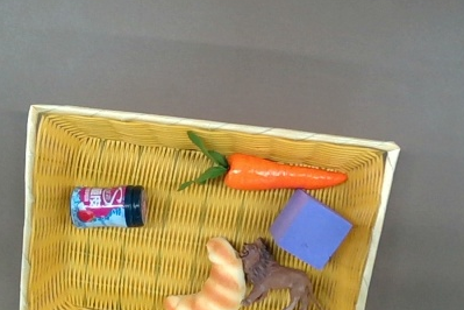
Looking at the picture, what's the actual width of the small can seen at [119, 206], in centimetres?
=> 4.4
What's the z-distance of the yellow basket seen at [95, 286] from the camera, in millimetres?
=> 560
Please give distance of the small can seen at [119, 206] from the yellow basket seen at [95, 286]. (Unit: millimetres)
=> 128
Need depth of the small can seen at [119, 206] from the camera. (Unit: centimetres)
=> 49.4
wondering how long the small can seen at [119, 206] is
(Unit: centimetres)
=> 8.2
